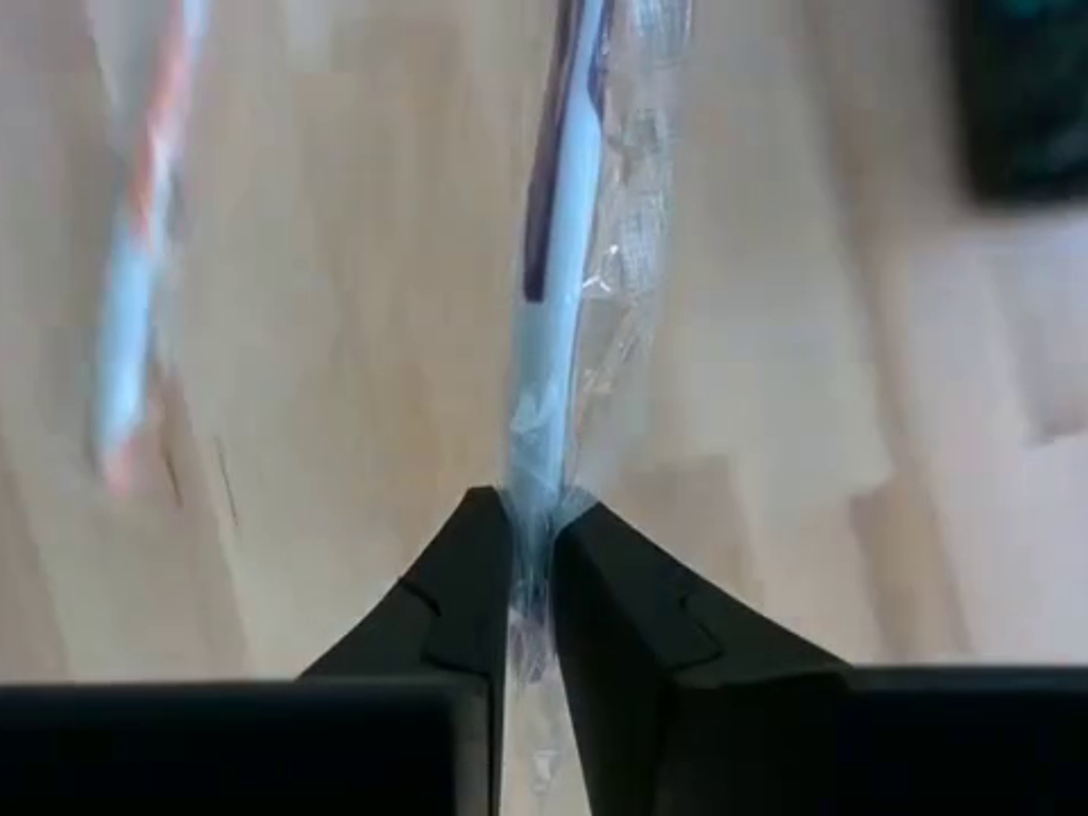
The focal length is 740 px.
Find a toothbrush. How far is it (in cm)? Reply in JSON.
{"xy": [143, 223], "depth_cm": 18.4}
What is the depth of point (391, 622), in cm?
6.7
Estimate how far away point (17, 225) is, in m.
0.18
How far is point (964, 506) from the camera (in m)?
0.20
